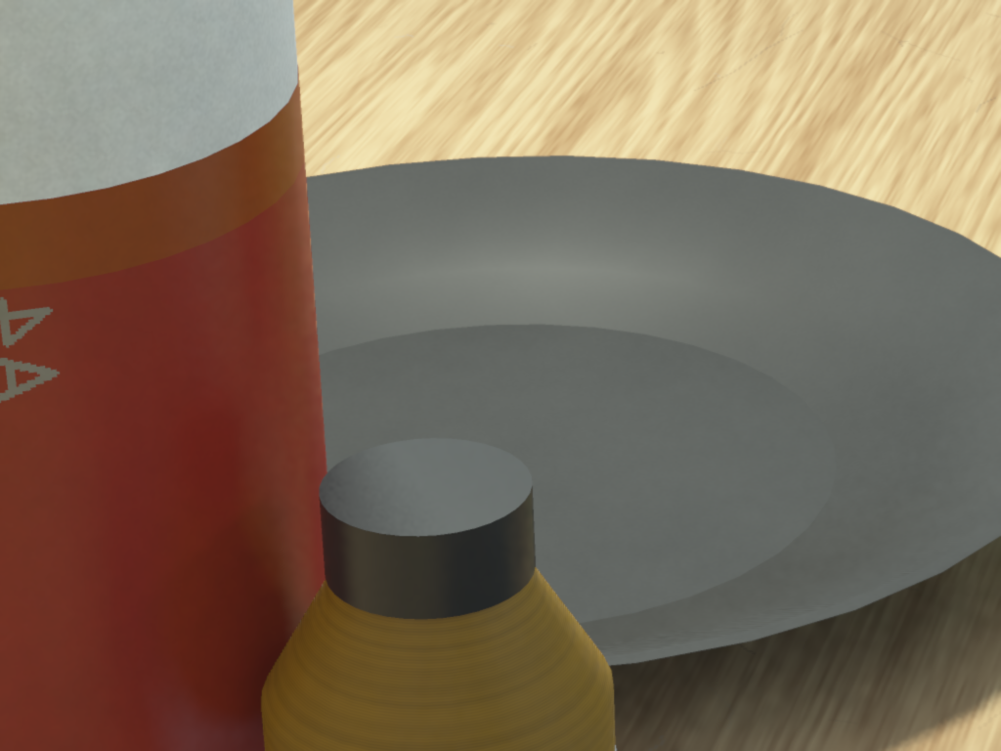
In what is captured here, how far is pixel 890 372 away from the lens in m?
0.727

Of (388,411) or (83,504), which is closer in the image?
(83,504)

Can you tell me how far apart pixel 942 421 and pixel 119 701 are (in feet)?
0.867

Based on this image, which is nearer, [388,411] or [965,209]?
[388,411]

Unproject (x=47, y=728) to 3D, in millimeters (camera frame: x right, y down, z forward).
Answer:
(-65, 50, 481)

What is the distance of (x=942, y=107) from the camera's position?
89.6cm

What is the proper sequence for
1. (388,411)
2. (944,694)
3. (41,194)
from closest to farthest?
(41,194) → (944,694) → (388,411)

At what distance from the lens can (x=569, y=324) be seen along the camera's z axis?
77.0cm

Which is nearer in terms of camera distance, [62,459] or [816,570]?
[62,459]

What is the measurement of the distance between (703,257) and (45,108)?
35.2 cm

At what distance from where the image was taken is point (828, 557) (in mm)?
655

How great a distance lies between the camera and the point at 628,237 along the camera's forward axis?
2.584ft

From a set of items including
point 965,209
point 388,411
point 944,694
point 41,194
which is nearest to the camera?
point 41,194

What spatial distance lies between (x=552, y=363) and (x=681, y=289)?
40 millimetres

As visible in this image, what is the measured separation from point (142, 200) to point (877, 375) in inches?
11.93

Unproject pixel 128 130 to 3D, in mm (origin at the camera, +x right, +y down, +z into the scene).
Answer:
(-50, -33, 450)

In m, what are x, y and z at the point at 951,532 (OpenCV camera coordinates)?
(0.085, 0.030, 0.638)

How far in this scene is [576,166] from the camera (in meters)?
0.804

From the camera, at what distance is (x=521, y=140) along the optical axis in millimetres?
887

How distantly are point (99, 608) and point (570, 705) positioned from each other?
6.8cm

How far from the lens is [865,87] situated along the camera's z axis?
91.2 cm

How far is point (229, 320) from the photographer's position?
0.472m

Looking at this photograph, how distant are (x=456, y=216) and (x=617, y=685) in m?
0.194
